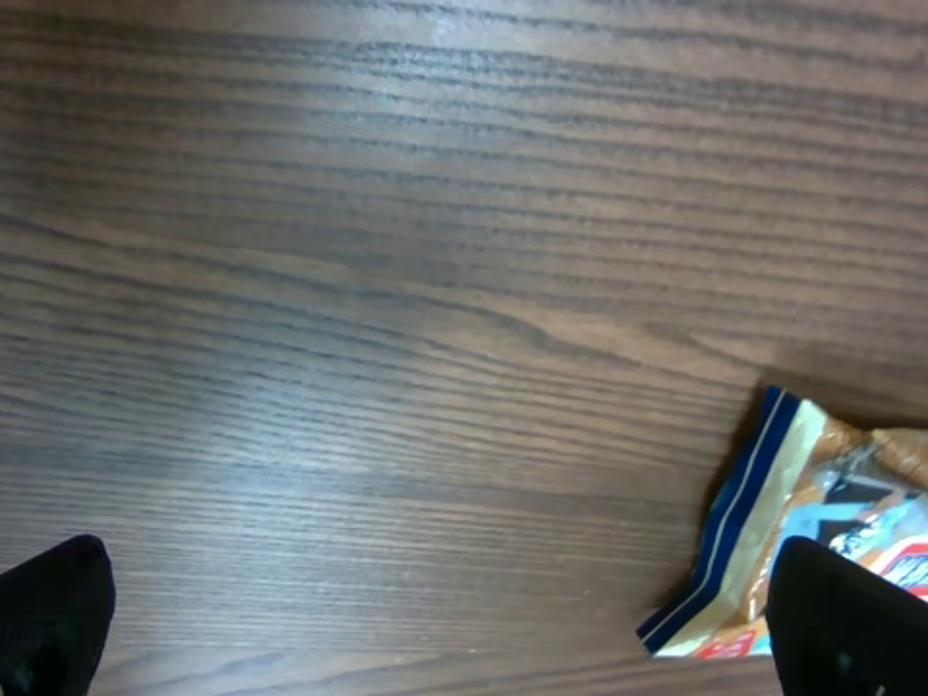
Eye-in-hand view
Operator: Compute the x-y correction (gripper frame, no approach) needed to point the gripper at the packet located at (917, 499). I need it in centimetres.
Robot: You'd move 19.5 cm right and 9.0 cm down.
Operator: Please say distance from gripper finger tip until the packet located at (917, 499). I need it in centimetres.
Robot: 24.9 cm in a straight line.
